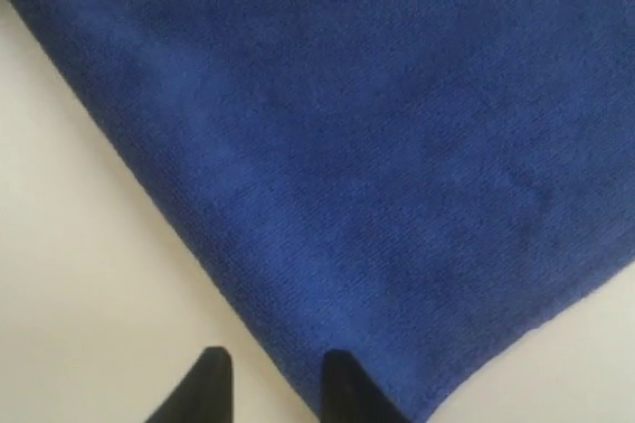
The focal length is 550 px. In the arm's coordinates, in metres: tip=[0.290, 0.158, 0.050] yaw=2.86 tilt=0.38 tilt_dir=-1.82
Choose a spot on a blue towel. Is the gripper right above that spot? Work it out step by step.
Blue towel: pixel (397, 178)
Where the gripper would land: (273, 361)
Offset right in the image ≈ 0.035 m
Offset up in the image ≈ 0.053 m
Image right, in the arm's axes = (cos(yaw), sin(yaw)) = (cos(2.86), sin(2.86)) = (-0.961, 0.278)
Image up, in the arm's axes = (-sin(yaw), cos(yaw)) = (-0.278, -0.961)
Move = offset right × image right + offset up × image up = 0.035 × (-0.961, 0.278) + 0.053 × (-0.278, -0.961) = (-0.048, -0.041) m
Target = tip + move = (0.290, 0.158) + (-0.048, -0.041) = (0.242, 0.117) m
Distance to move = √((-0.048)² + (-0.041)²) = 0.063 m
Lined up (within 0.02 m)? 0.063 ≥ 0.02, so no
